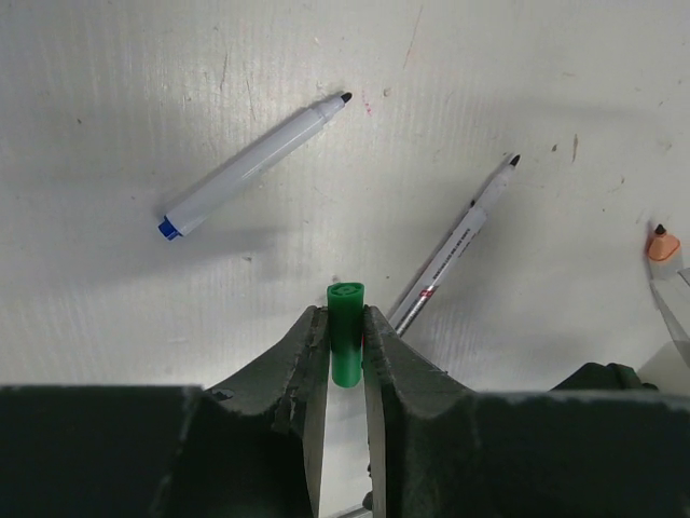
What's farther from the viewpoint: the slim pen at (x=458, y=243) or the point at (x=278, y=416)?
The slim pen at (x=458, y=243) is deeper.
I want to know how far the point at (x=197, y=474) is from the camera. Round it.
About 3 centimeters.
Is the point at (x=661, y=369) farther from the camera than the dark green pen cap at (x=347, y=331), or is it the other way around?
The point at (x=661, y=369), it's more distant.
What's the camera's distance to the point at (x=337, y=87)? Round it.
Around 16 centimeters.
